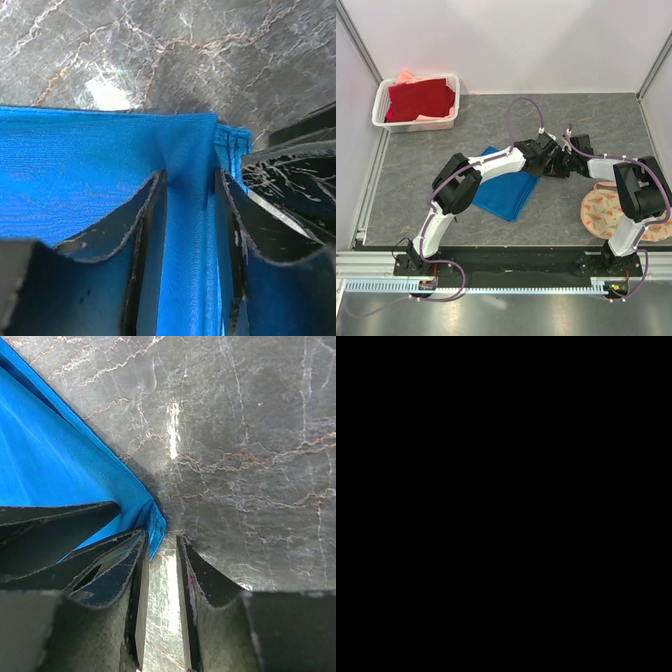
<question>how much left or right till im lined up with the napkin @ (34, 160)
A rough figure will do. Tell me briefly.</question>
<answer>Approximately 7 cm left.</answer>
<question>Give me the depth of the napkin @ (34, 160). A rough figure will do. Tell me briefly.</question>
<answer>Roughly 15 cm.</answer>
